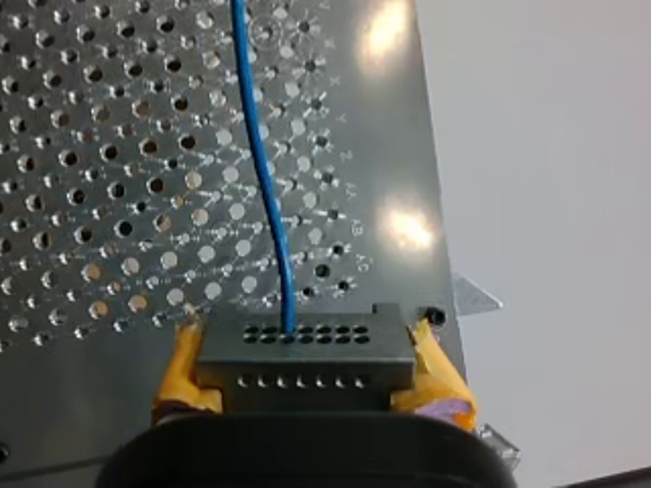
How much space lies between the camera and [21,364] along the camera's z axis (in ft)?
1.012

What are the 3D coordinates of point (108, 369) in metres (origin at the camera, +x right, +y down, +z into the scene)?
(-0.114, 0.066, 0.316)

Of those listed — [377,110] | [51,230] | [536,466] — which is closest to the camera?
[51,230]

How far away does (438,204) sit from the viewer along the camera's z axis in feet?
1.122

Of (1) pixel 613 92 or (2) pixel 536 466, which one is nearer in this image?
(1) pixel 613 92

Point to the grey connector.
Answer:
(300, 377)

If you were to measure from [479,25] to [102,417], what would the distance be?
0.297 metres

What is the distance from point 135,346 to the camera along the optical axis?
318 millimetres

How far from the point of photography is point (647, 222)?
388 millimetres

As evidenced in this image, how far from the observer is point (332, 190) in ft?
1.090

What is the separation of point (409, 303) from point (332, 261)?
0.050 m

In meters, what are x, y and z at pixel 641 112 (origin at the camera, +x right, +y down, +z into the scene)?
(0.187, -0.077, 0.376)

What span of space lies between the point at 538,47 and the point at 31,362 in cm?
32.7

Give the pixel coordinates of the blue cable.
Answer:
(263,173)

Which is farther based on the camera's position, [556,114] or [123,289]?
[556,114]

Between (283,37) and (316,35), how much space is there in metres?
0.017

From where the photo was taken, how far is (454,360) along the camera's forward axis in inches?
13.64

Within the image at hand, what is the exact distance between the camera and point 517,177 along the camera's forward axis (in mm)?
369

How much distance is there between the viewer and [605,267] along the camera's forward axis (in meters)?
0.389
